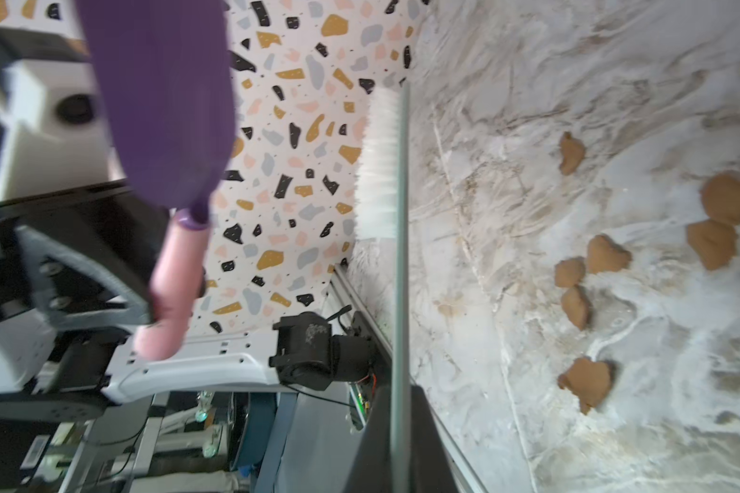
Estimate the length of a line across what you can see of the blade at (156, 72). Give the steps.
Physical span ≈ 4.9 cm
Edge pixels: (96, 80), (230, 63)
Apparent span = sqrt((230 - 96)^2 + (80 - 63)^2) = 135 px
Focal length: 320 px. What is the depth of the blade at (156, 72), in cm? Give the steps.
Depth = focal length * physical span / apparent span = 320 * 4.9 / 135 = 11.6 cm
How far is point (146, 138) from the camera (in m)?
0.110
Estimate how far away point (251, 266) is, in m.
0.725
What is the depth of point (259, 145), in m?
0.678
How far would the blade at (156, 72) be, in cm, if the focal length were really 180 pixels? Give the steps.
Depth = focal length * physical span / apparent span = 180 * 4.9 / 135 = 6.5 cm
